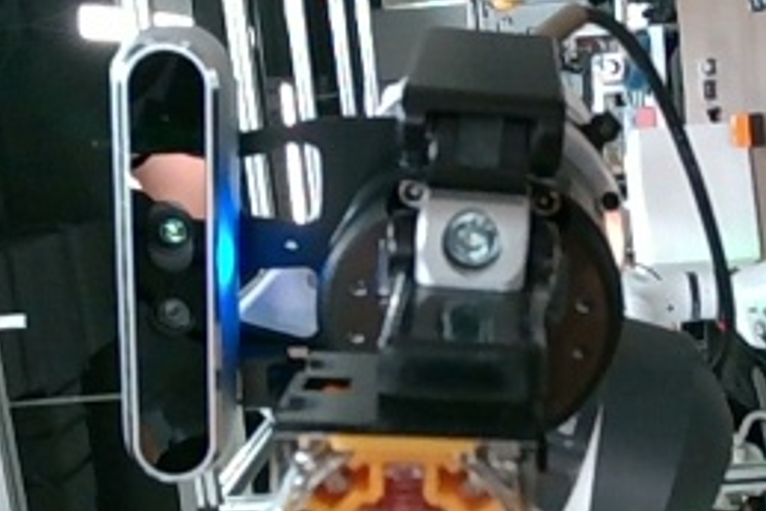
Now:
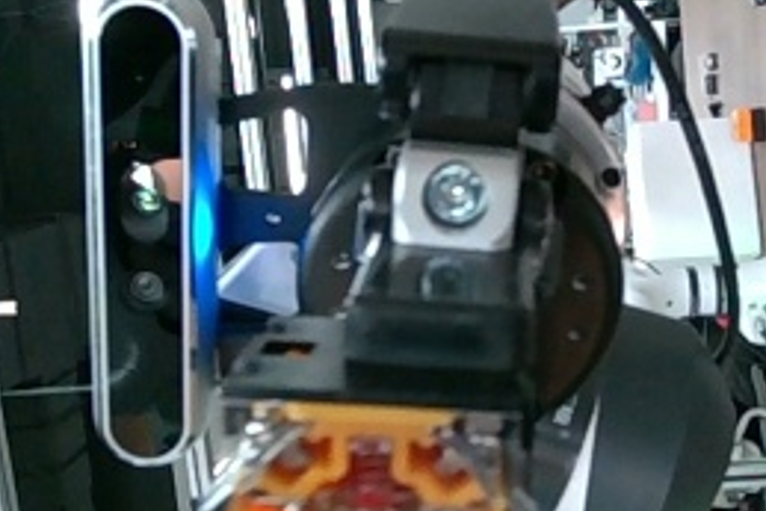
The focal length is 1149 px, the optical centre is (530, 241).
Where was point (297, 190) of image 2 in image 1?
[312, 217]
